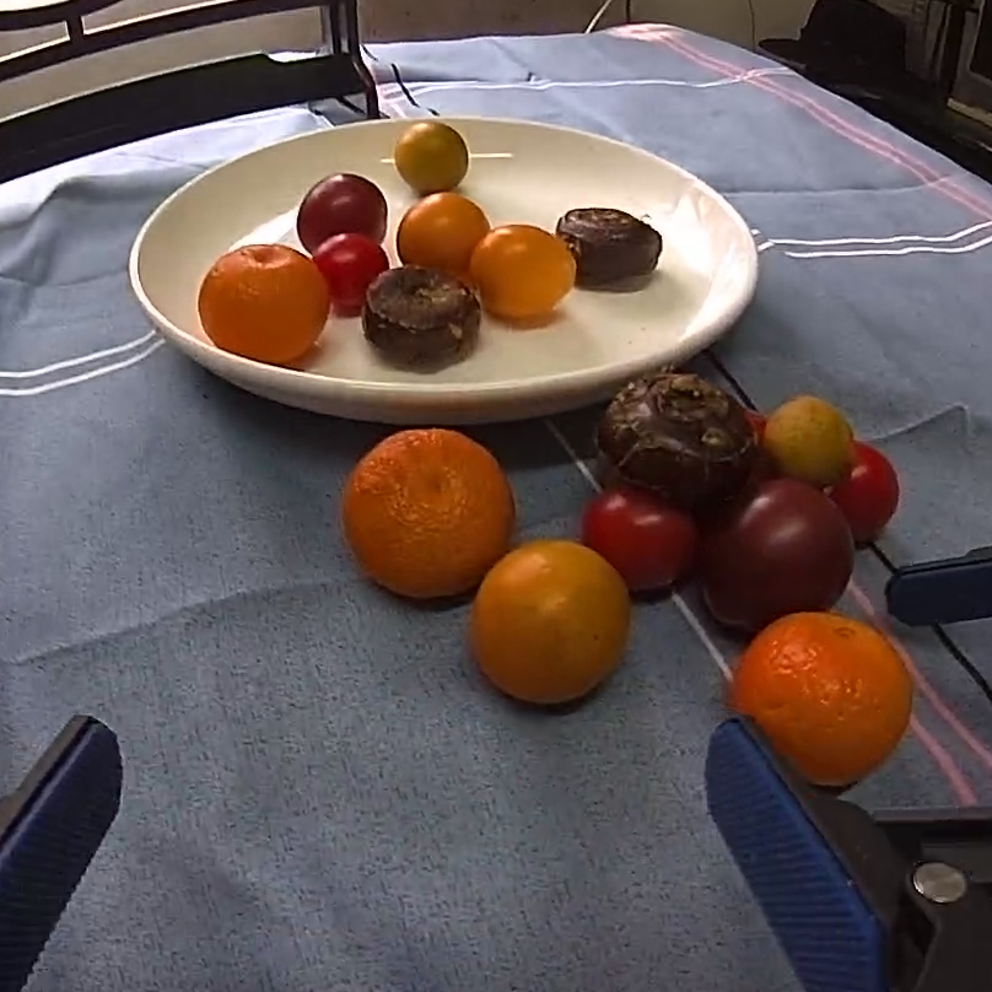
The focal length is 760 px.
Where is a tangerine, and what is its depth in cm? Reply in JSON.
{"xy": [425, 506], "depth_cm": 18.1}
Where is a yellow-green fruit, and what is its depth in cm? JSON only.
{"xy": [807, 440], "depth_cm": 17.6}
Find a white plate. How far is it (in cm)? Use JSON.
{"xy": [528, 168], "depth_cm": 36.3}
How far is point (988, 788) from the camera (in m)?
0.140
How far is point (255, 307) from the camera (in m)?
0.236
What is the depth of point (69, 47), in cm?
36.1
